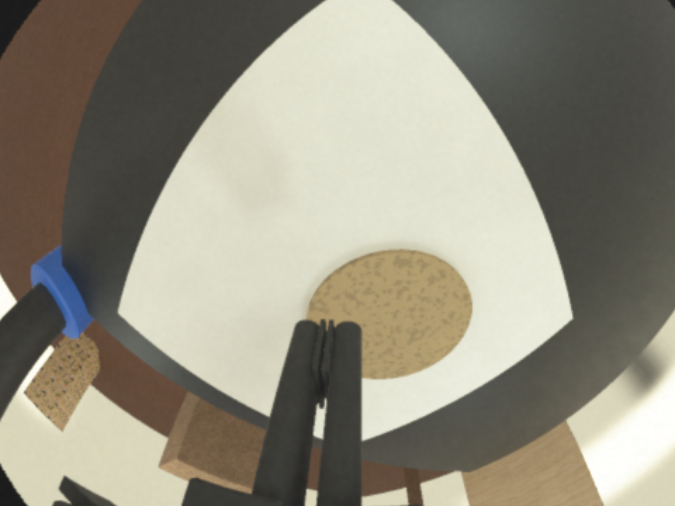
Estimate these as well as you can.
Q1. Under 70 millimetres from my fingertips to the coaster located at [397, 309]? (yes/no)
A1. Yes.

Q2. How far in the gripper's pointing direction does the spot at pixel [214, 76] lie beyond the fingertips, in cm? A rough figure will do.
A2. Measured along the approach axis, the fingertips are short of the spot at pixel [214, 76] by 4 centimetres.

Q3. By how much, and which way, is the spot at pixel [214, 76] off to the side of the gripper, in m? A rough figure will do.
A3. Laterally, the spot at pixel [214, 76] lies away from the gripper tips by 0.05 metres left.

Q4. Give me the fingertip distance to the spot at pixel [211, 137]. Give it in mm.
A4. From the fingertips, the distance to the spot at pixel [211, 137] comes to 102 millimetres.

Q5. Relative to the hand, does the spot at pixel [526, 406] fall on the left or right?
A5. To grasp the spot at pixel [526, 406], the jaws have to slide right.

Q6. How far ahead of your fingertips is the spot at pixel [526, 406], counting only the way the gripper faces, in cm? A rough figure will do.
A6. The approach-axis offset between the TCP and the spot at pixel [526, 406] is 6 centimetres.

